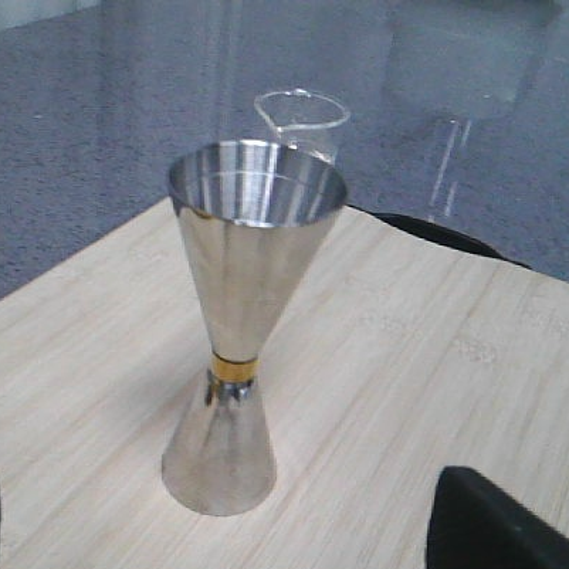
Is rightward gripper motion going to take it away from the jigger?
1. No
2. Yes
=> 1. No
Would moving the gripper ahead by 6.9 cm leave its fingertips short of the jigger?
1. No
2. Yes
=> 2. Yes
